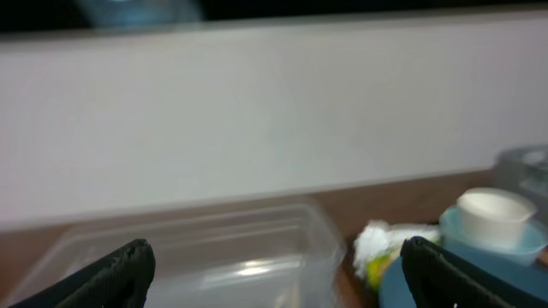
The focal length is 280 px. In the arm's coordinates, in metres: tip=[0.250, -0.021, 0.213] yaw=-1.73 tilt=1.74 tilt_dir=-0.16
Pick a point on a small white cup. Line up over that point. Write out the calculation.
Small white cup: at (495, 210)
Where the gripper would land: below the image
Offset right in the image ≈ 0.299 m
Offset up in the image ≈ 0.267 m
Image right, in the arm's axes = (cos(yaw), sin(yaw)) = (cos(-1.73), sin(-1.73)) = (-0.159, -0.987)
Image up, in the arm's axes = (-sin(yaw), cos(yaw)) = (0.987, -0.159)
Move = offset right × image right + offset up × image up = 0.299 × (-0.159, -0.987) + 0.267 × (0.987, -0.159) = (0.216, -0.338) m
New position = tip + move = (0.250, -0.021) + (0.216, -0.338) = (0.466, -0.359) m
Length of the move = √(0.216² + (-0.338)²) = 0.401 m
Lined up before moving (within 0.02 m)? 0.401 ≥ 0.02, so no
